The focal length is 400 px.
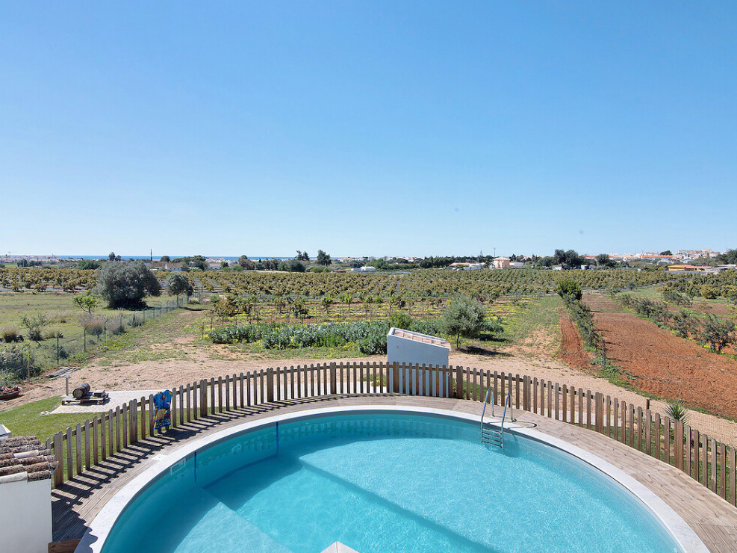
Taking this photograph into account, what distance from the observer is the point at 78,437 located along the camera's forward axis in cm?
500

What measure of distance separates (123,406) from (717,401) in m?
14.2

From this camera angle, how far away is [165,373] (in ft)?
39.1

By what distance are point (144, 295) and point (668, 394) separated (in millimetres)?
35998

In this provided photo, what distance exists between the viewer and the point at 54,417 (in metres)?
7.88

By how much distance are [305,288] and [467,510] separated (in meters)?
42.2

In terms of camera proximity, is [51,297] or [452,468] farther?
[51,297]

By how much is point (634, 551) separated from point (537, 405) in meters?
3.67

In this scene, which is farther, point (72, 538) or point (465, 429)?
point (465, 429)

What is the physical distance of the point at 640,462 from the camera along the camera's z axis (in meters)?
6.14

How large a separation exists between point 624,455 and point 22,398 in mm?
12828

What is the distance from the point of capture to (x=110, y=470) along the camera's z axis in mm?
5253

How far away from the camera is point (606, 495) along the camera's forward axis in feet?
18.7

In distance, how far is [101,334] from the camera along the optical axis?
17422mm

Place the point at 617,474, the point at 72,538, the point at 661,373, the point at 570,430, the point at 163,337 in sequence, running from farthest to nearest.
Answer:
the point at 163,337
the point at 661,373
the point at 570,430
the point at 617,474
the point at 72,538

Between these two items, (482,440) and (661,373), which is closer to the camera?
(482,440)

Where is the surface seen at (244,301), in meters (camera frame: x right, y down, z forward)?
(-8.55, 1.74, 26.81)

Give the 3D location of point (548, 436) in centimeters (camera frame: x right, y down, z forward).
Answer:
(299, 269, 696)

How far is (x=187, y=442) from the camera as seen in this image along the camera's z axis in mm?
6267

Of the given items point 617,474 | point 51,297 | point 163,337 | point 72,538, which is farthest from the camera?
point 51,297

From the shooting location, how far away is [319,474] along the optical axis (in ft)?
21.0

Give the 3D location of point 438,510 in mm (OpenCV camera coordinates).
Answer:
(927, 3160, 5509)

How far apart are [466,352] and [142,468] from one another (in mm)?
12900
